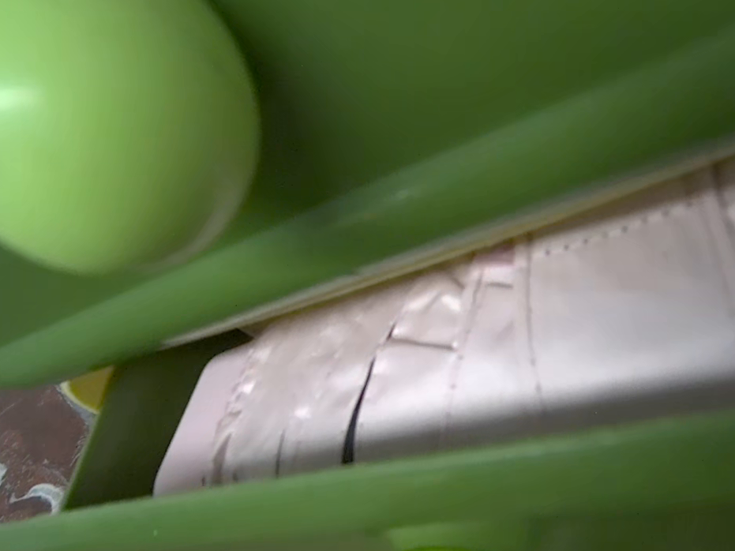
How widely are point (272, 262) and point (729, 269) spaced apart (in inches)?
2.23

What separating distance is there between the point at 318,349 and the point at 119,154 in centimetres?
5.9

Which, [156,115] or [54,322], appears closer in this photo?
[156,115]

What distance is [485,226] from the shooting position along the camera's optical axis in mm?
62

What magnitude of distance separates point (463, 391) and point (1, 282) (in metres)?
0.068

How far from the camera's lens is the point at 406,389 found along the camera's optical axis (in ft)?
0.251

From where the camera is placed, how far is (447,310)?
3.10 inches

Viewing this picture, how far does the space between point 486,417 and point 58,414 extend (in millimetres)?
280

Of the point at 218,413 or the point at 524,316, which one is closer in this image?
the point at 524,316

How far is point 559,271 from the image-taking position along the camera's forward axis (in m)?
0.071

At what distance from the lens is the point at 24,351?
102 millimetres

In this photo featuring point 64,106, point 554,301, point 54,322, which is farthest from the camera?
point 54,322

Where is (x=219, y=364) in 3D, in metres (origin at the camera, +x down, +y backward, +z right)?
(0.018, -0.117, -0.030)

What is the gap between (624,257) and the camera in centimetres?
6.6

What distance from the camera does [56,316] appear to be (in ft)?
0.309

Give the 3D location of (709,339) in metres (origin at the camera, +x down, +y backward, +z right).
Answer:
(0.007, -0.055, 0.039)

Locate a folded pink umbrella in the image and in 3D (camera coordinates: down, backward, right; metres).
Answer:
(610, 342), at (0.008, -0.061, 0.030)

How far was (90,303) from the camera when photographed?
3.58 inches
